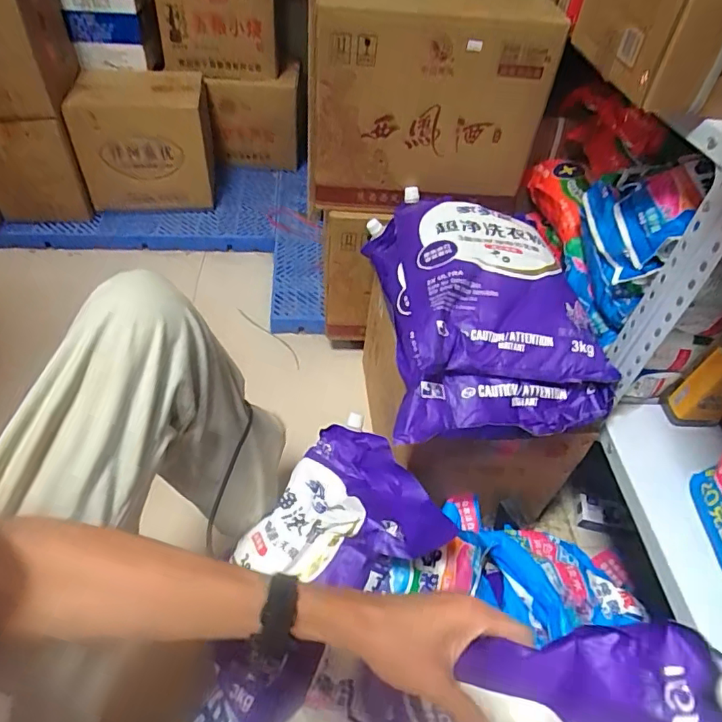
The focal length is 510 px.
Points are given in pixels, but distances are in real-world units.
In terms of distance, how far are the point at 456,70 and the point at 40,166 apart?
1.06 m

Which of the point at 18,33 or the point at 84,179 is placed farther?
the point at 84,179

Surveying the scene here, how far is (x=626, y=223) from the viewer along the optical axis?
0.71m

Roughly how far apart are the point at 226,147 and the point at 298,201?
287mm

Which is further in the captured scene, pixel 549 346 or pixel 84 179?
pixel 84 179

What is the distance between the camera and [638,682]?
1.036ft

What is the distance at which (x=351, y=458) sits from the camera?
78.2cm

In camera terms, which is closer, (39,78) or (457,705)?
(457,705)

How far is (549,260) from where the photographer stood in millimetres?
770

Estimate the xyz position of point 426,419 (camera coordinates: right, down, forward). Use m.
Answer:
(0.084, 0.076, 0.660)

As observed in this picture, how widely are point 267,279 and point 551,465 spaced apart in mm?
847

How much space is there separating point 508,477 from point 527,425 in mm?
152

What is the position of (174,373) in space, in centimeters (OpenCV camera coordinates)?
(-17.3, 1.1, 47.3)

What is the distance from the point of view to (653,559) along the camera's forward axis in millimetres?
633

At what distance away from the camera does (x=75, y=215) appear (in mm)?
1339

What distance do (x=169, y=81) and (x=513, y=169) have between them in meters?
0.98

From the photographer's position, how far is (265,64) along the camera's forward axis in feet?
4.63

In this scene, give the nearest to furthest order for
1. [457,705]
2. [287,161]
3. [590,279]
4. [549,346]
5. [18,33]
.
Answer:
[457,705] → [549,346] → [590,279] → [18,33] → [287,161]

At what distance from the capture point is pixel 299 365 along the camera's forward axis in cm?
119.3

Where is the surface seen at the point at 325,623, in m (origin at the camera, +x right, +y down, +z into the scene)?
(-0.028, 0.201, 0.392)

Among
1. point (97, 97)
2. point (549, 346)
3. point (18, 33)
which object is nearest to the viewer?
point (549, 346)

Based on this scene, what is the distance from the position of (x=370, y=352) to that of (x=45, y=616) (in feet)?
2.47

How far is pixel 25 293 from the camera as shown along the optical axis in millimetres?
1361
